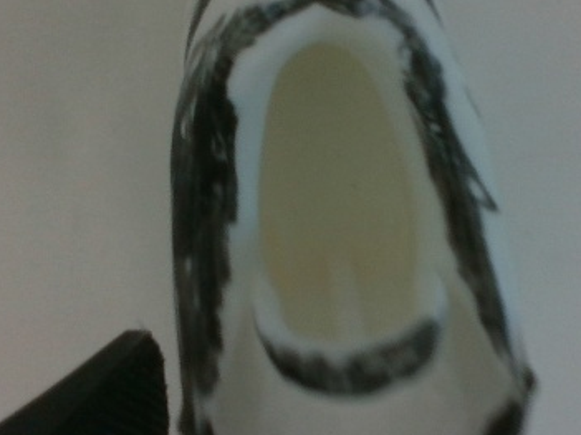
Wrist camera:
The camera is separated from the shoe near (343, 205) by 15.7 cm.
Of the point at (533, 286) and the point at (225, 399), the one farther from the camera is the point at (533, 286).
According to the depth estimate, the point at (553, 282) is 16.5 cm from the camera.
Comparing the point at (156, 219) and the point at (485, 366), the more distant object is the point at (156, 219).
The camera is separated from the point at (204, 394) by 10.1 cm.
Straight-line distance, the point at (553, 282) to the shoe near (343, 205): 5.1 cm.
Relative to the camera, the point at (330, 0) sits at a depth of 9.7 cm.
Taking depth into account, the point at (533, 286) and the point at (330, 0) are 9.5 cm apart.
